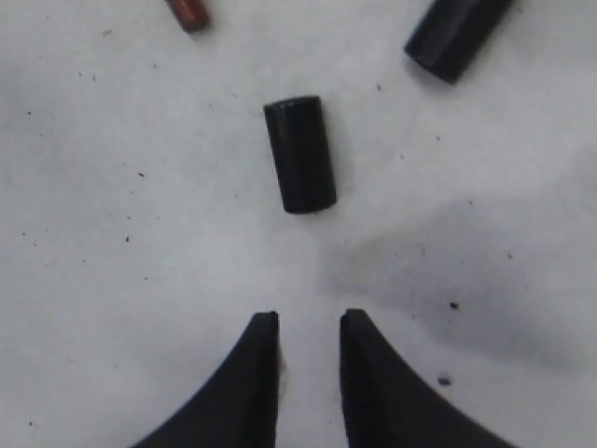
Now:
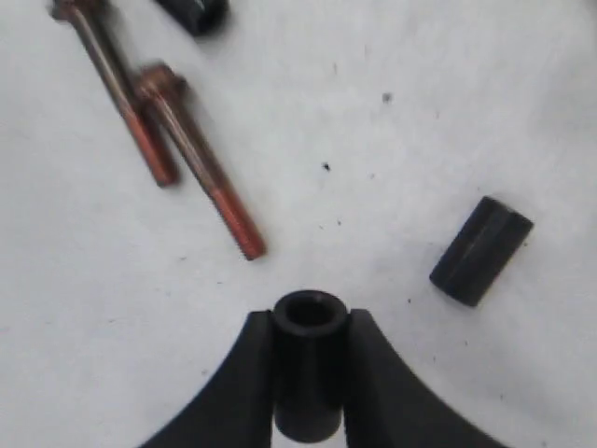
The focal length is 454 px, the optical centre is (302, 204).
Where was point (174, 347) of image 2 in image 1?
[107, 145]
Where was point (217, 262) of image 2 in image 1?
[151, 37]
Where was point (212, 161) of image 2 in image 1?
out of view
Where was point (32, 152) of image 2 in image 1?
out of view
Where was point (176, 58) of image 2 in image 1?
out of view
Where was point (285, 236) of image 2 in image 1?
[236, 2]
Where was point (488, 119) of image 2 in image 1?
out of view
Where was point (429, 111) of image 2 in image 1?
out of view
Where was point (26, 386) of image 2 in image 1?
out of view
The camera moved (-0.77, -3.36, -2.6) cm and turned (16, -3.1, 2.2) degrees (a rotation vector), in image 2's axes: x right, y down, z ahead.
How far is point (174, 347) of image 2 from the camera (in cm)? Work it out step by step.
In image 1: (107, 145)
Lens distortion: small
With the camera's turn undone = (107, 145) rotated by (-16, 3.1, -2.2) degrees = (135, 280)
Shift in y = 280 − 347 = -67 px
Pixels from centre = 280 − 204 = 76 px
Depth = (focal length × move down − pixels from centre × move ahead) / shift = (454 × (-3.36) − 76 × (-2.6)) / (-67) = (-1525.44 − (-197.6)) / (-67) = -1327.84 / (-67) = 19.8 cm
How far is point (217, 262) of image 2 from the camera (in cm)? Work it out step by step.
In image 1: (151, 37)
Lens distortion: small
With the camera's turn undone = (151, 37) rotated by (-16, 3.1, -2.2) degrees = (182, 177)
Shift in y = 177 − 262 = -85 px
Pixels from centre = 177 − 204 = -27 px
Depth = (focal length × move down − pixels from centre × move ahead) / shift = (454 × (-3.36) − (-27) × (-2.6)) / (-85) = (-1525.44 − 70.2) / (-85) = -1595.64 / (-85) = 18.8 cm
